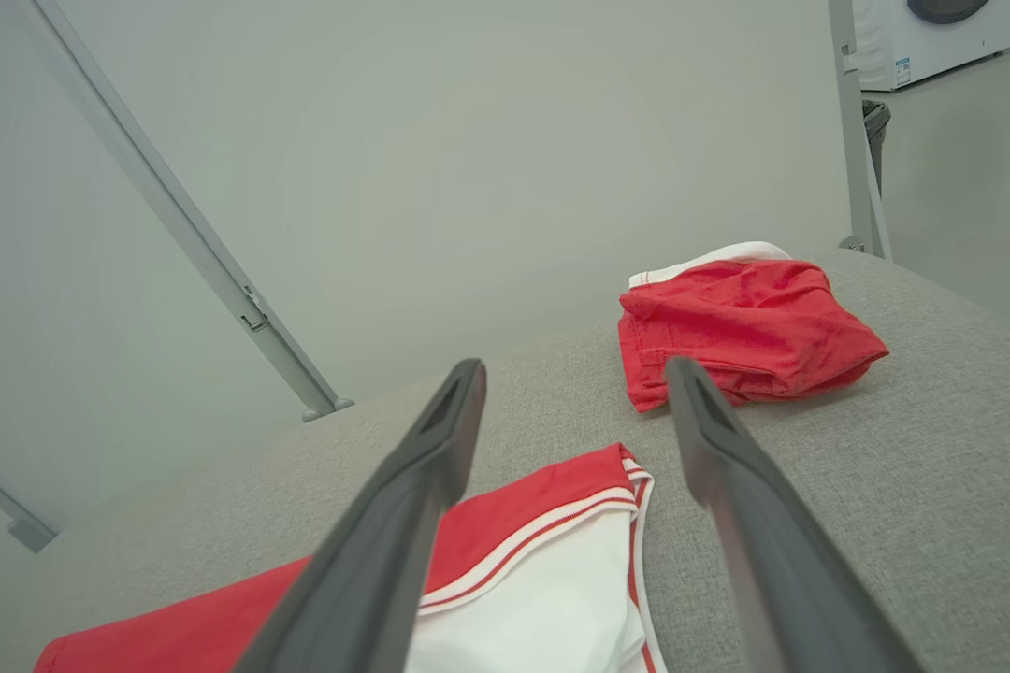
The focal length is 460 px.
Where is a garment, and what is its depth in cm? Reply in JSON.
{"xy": [744, 314], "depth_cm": 26.8}
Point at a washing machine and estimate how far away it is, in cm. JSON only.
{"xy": [919, 35], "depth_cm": 219.7}
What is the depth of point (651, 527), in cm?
23.7
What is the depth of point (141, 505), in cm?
51.6
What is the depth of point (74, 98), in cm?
61.4
